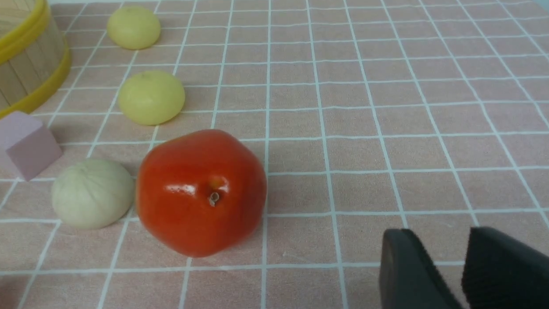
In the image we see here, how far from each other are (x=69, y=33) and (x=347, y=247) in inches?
16.70

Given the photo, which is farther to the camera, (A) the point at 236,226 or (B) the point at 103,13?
(B) the point at 103,13

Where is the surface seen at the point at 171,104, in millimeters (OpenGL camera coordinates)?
(-90, 44, -354)

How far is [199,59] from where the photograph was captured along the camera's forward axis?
0.442 metres

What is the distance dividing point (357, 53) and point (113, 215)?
11.94 inches

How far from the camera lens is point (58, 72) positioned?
0.412m

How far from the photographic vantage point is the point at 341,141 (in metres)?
0.343

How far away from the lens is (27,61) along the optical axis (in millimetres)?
370

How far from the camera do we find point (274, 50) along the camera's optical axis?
1.482 feet

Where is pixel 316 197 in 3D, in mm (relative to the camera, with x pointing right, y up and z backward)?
(32, -32, -301)

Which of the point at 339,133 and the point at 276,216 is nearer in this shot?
the point at 276,216

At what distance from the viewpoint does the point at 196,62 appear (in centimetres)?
43.8

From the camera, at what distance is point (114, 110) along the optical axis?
0.382 metres

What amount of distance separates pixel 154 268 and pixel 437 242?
0.190 metres

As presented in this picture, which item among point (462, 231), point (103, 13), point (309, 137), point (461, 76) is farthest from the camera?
point (103, 13)

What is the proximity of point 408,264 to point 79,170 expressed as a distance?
0.812 ft

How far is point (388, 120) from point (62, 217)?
27.2 centimetres

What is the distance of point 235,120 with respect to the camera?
1.203ft

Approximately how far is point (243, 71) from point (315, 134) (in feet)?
0.397

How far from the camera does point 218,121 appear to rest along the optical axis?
36.7 cm

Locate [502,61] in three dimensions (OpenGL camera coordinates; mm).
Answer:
(241, 98, -424)

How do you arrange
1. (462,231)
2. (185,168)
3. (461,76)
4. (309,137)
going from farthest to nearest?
(461,76) → (309,137) → (462,231) → (185,168)
